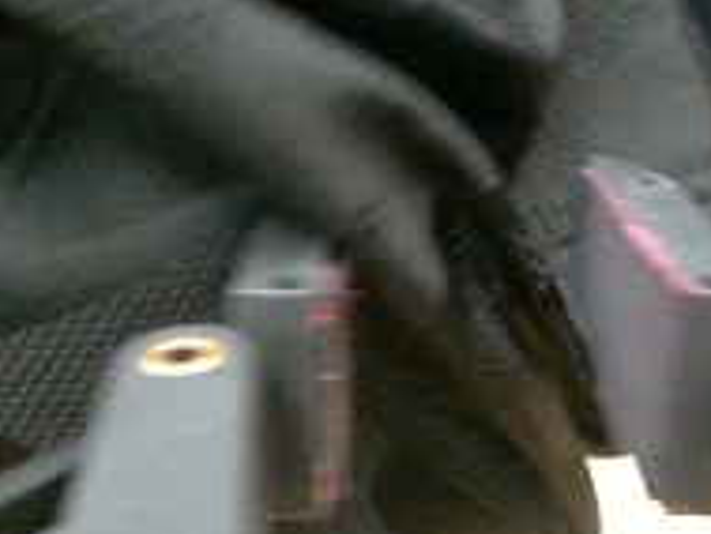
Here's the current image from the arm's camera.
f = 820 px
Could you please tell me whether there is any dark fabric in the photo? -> Yes, dark fabric fills much of the photo.
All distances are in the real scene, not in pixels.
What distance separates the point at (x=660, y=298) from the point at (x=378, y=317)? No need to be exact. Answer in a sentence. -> A straight line from the point at (x=660, y=298) to the point at (x=378, y=317) would be 3 cm long.
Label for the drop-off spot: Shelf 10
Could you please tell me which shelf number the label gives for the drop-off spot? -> Shelf 10
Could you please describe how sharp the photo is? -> The photo is quite blurry, with soft edges and little fine detail.
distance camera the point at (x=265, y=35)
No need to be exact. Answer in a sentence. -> The camera sees the point at (x=265, y=35) at a depth of 9 cm.
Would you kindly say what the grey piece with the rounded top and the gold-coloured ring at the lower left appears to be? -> It appears to be a finger or other part of the gripper.
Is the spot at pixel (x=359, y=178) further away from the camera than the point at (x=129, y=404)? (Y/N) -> Y
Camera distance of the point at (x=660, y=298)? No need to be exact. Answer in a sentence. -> From where the picture was taken, the point at (x=660, y=298) is about 8 cm away.
